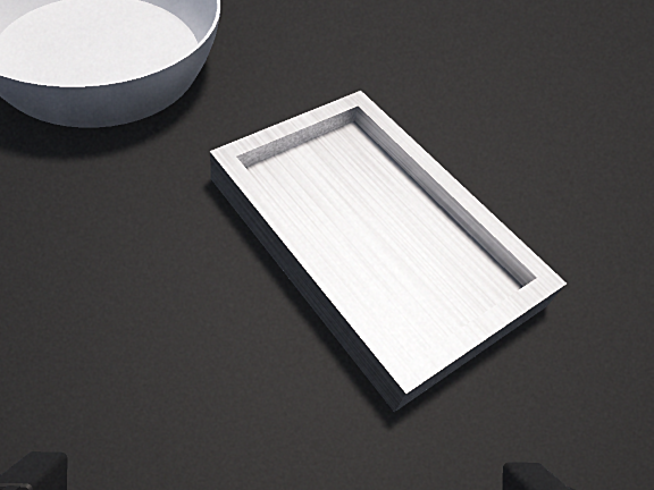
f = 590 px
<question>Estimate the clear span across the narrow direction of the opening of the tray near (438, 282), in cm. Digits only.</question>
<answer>5.7</answer>
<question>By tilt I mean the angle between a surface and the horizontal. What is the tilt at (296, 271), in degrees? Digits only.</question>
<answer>90</answer>
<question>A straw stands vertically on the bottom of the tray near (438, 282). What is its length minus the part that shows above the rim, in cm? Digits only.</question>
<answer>0.8</answer>
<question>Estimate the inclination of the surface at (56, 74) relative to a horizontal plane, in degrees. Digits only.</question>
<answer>0</answer>
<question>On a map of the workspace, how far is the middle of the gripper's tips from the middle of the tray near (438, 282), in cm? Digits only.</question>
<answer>10.2</answer>
